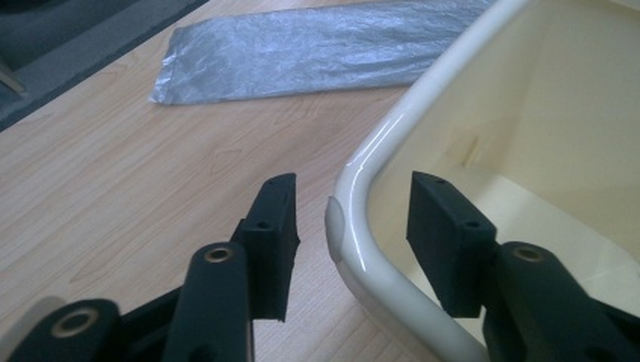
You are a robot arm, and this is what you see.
Next: depth of the point at <160, 115> minus depth of the point at <243, 230>. Use cm. Just the number. -> 22.6
Find the depth of the point at <476, 225>. Use cm. Just the number. -> 7.3
Camera-to-point at <267, 86> range, in cm? Just the number. -> 30.5
Would you say the point at <210, 18> is behind the point at <130, 338>, depth-wise, from the camera's view? Yes or no? -> yes
What's the 3D distance the point at <130, 338> to the point at <210, 18>, in cm? Just the number. -> 37.0
Q: distance between the point at <160, 115> and the point at <243, 230>, in cm? Just the number. -> 27.1
